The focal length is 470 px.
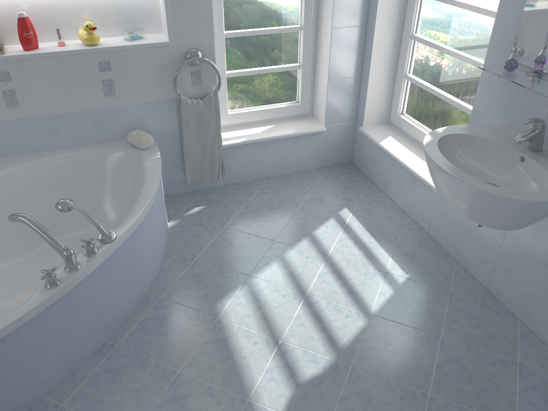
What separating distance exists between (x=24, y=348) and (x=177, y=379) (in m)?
0.61

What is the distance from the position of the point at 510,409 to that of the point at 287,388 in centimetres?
90

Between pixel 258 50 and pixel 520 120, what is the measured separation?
66.8 inches

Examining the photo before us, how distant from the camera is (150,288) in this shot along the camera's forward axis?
2.46m

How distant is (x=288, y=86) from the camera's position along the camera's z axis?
3.33m

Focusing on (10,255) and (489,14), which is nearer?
(489,14)

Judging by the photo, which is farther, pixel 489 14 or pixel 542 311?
pixel 489 14

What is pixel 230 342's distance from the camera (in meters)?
2.17

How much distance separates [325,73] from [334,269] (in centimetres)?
137

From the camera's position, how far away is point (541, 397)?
1.95 meters

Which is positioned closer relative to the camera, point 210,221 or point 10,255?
point 10,255

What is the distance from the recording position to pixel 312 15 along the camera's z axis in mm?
3038

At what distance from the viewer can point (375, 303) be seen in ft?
7.83

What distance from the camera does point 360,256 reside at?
2690mm

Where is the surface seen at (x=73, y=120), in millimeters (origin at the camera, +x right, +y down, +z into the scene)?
(-1152, -489, 2720)

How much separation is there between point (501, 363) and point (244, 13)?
94.1 inches

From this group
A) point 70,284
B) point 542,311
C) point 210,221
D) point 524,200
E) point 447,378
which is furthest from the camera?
point 210,221

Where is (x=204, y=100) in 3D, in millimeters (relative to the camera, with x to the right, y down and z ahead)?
(-421, -638, 2880)

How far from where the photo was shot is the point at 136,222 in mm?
2209

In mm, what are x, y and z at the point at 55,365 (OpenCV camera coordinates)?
(-890, 653, 1932)

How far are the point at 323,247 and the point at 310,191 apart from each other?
609 mm

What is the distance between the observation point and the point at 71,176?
2765 millimetres

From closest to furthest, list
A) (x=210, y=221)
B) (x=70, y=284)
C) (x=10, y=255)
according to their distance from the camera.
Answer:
(x=70, y=284) < (x=10, y=255) < (x=210, y=221)
